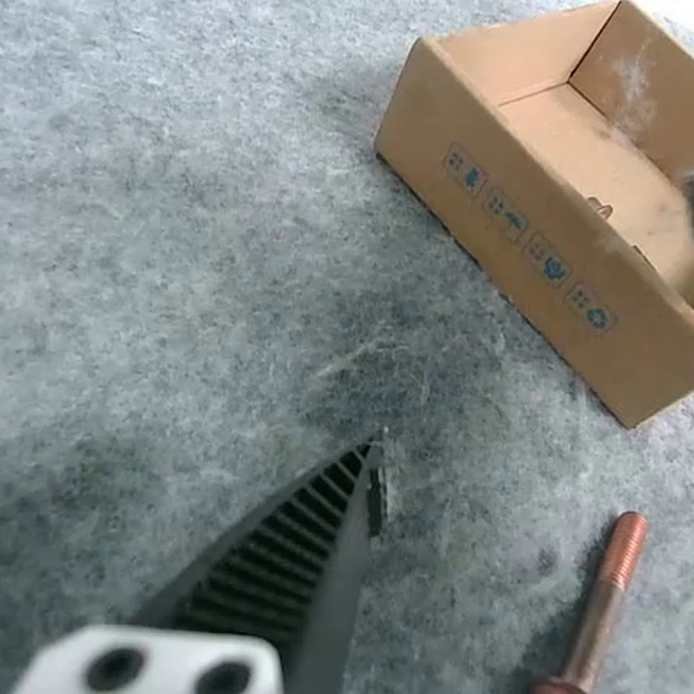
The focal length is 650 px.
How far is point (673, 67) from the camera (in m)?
0.316
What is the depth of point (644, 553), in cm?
21.2
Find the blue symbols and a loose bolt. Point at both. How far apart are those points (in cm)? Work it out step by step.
Blue symbols: pixel (554, 269), depth ≈ 22.8 cm
Loose bolt: pixel (600, 607), depth ≈ 18.8 cm
Difference across the image ≈ 10.2 cm
Depth difference = 22.8 - 18.8 = 4.0 cm
Total distance = √(difference across the image² + depth difference²) = √(10.2² + 4.0²) = 11.0 cm
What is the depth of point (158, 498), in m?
0.165
